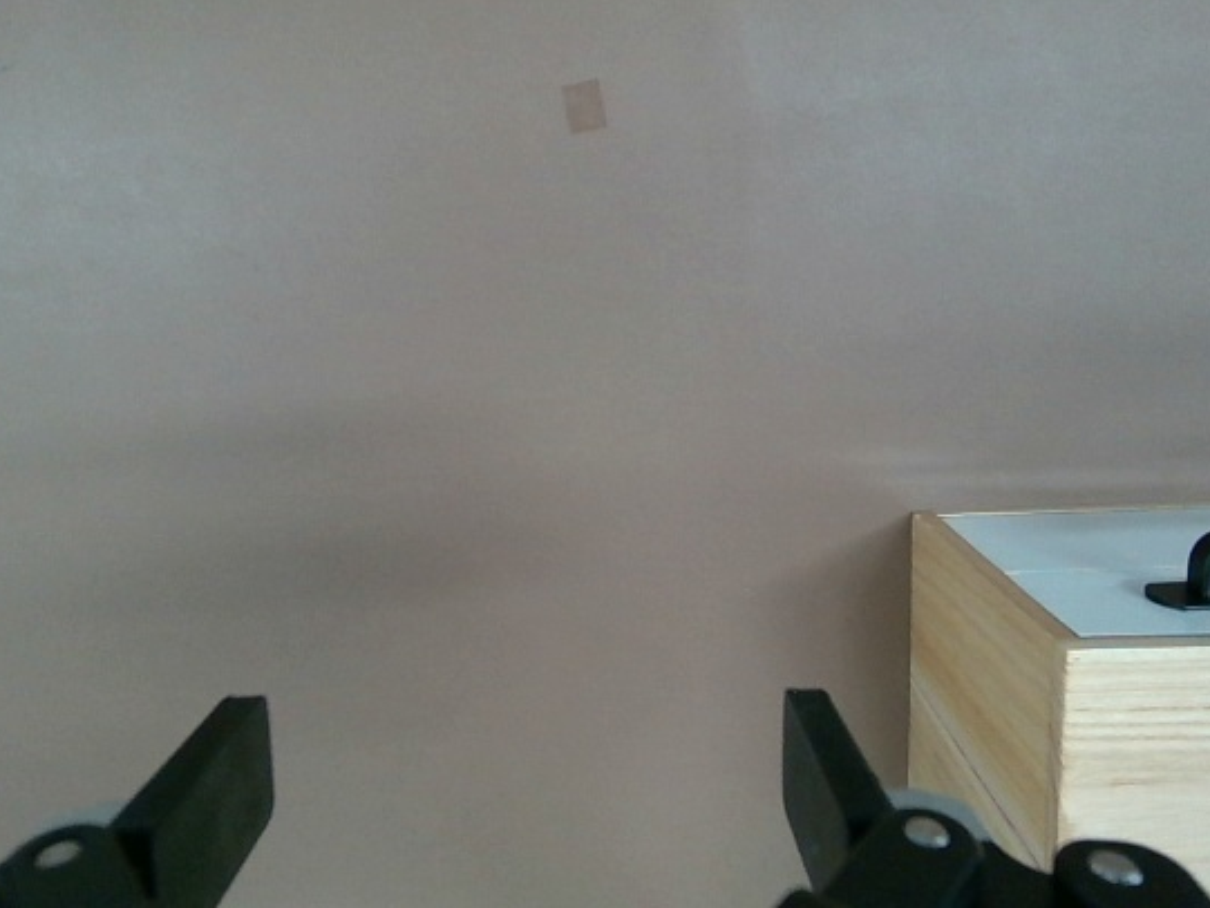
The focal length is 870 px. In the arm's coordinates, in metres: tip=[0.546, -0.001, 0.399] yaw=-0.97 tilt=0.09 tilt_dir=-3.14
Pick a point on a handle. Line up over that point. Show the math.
Handle: pixel (1202, 593)
Spot straight below the gripper: (601, 376)
Offset right in the image ≈ 0.290 m
Offset up in the image ≈ -0.082 m
Image right, in the arm's axes = (cos(yaw), sin(yaw)) = (cos(-0.97), sin(-0.97)) = (0.565, -0.825)
Image up, in the arm's axes = (-sin(yaw), cos(yaw)) = (0.825, 0.565)
Move = offset right · image right + offset up · image up = 0.290 · (0.565, -0.825) + (-0.082) · (0.825, 0.565) = (0.096, -0.286) m
New position = tip + move = (0.546, -0.001) + (0.096, -0.286) = (0.642, -0.287) m
Length of the move = √(0.096² + (-0.286)²) = 0.302 m
Lined up before moving (within 0.02 m)? 0.302 ≥ 0.02, so no
